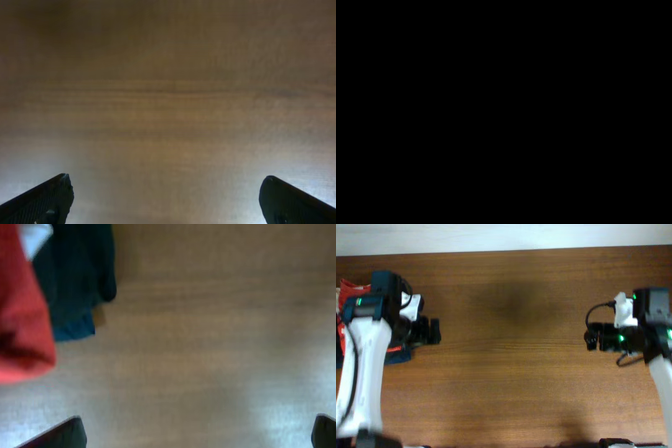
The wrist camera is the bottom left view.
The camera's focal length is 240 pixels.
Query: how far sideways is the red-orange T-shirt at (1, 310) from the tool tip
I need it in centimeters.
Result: 11.8 centimeters left.
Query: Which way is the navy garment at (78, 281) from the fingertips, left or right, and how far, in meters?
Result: 0.109 meters left.
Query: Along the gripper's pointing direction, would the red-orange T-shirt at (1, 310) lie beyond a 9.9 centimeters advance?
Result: No.
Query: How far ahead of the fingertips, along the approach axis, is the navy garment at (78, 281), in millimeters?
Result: Roughly 142 millimeters.
